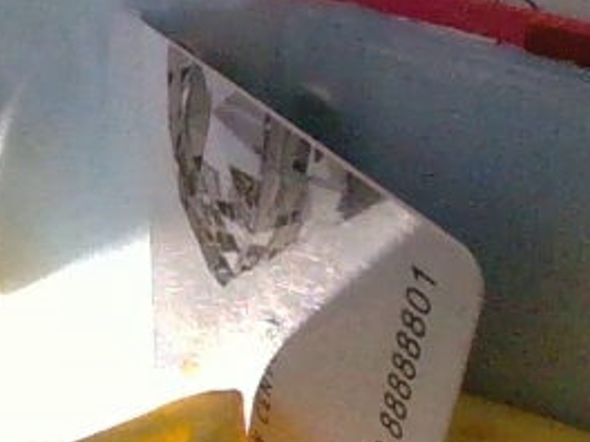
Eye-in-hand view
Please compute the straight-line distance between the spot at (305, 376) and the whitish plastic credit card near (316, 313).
about 0.7 centimeters

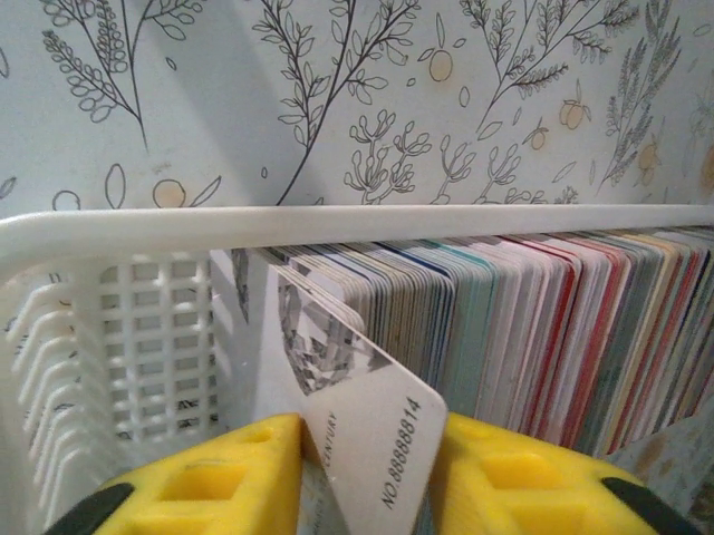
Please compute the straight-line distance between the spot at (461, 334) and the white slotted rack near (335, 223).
about 3.7 centimeters

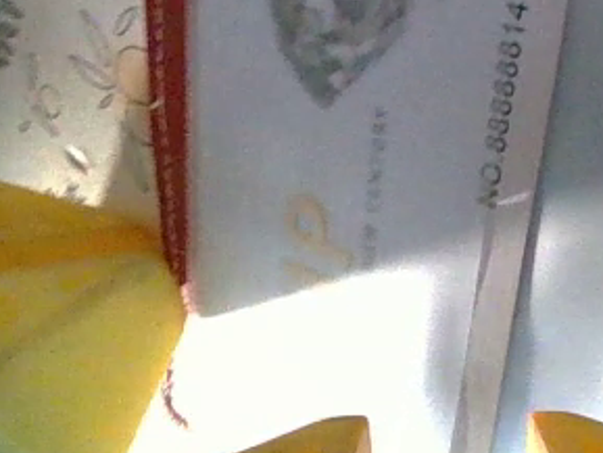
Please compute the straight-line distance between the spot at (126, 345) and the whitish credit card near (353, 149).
about 4.7 centimeters

